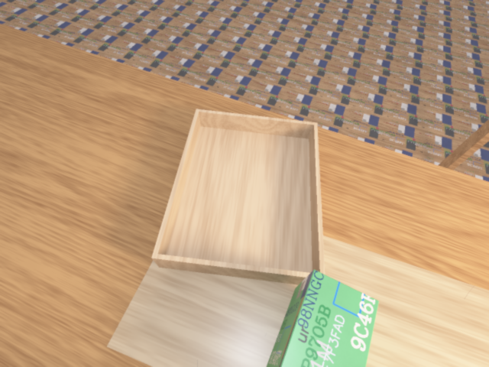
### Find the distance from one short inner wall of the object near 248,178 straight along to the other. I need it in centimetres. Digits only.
23.8

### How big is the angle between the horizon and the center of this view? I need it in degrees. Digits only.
57

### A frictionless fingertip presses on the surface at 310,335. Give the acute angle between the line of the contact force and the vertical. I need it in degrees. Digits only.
0

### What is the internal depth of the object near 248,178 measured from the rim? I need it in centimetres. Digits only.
3.4

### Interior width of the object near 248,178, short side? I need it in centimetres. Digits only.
18.9

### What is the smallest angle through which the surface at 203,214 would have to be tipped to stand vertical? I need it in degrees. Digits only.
90

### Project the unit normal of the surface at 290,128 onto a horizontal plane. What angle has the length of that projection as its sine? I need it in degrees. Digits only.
90

